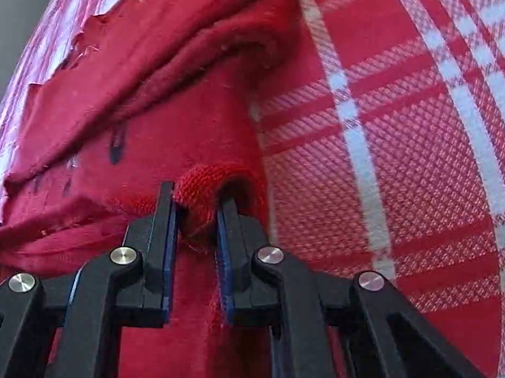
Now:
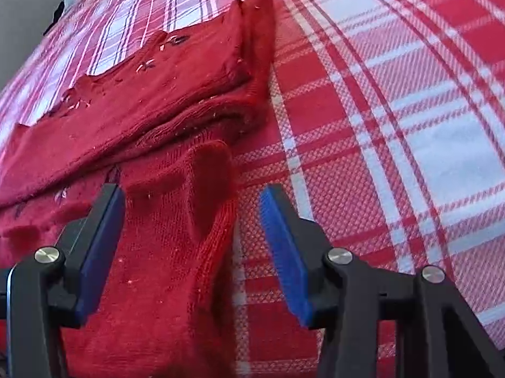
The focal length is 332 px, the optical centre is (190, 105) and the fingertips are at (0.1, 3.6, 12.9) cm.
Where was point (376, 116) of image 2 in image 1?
[463, 33]
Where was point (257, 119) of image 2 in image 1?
[285, 46]
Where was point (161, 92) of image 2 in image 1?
[160, 24]
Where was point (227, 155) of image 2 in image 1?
[246, 104]
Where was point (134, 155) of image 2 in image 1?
[137, 111]
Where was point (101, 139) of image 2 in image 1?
[102, 92]
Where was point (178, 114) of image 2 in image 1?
[180, 51]
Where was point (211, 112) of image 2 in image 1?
[218, 44]
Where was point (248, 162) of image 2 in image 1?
[280, 112]
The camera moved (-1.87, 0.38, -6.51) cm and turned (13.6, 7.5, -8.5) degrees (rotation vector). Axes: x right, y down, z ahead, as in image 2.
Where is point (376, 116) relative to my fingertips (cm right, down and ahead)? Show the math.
Match in image 1: (463, 33)
Lens distortion: too large to triangulate
Depth by eye ≈ 16.2 cm
Right of the camera ≈ 10.2 cm
Down from the camera ≈ 0.6 cm
Offset = (right, down, depth) − fingertips = (10.2, 0.6, 16.2) − (0.1, 3.6, 12.9) = (10.1, -3.0, 3.3) cm
If I closed now, would that point be between the fingertips? no
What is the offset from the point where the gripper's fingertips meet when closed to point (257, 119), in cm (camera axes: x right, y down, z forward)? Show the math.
Match in image 1: (285, 46)
Lens distortion: too large to triangulate
Depth by eye ≈ 20.7 cm
Right of the camera = (x − centre x) × depth ÷ focal length = (257 − 190) × 20.7 ÷ 332 = 4.2 cm
Down from the camera = (y − centre y) × depth ÷ focal length = (119 − 105) × 20.7 ÷ 332 = 0.9 cm
Offset = (right, down, depth) − fingertips = (4.2, 0.9, 20.7) − (0.1, 3.6, 12.9) = (4.1, -2.7, 7.8) cm
If I closed now, would that point be between the fingertips? no
